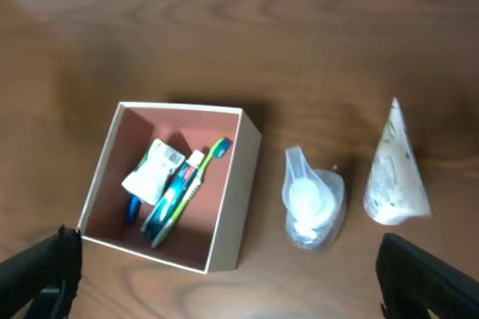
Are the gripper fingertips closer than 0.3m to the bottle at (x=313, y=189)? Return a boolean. true
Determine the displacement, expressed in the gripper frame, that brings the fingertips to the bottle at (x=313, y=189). 0.072m right, then 0.081m down, then 0.159m forward
